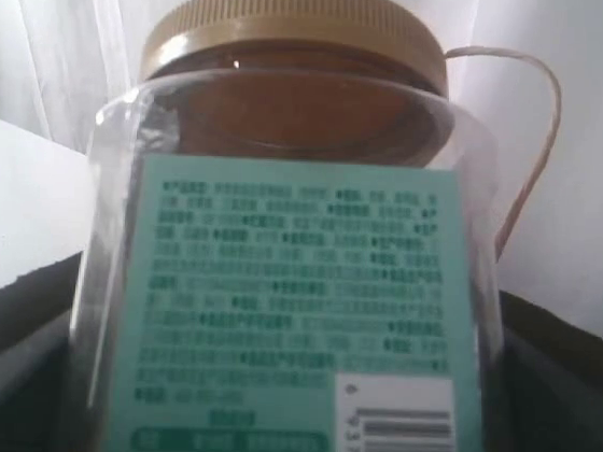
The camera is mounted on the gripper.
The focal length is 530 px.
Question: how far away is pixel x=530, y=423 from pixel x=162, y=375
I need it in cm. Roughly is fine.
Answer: 5

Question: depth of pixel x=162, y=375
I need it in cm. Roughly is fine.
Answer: 7

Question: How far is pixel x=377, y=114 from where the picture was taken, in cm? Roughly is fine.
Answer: 9

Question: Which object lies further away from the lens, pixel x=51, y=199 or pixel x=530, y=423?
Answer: pixel x=51, y=199

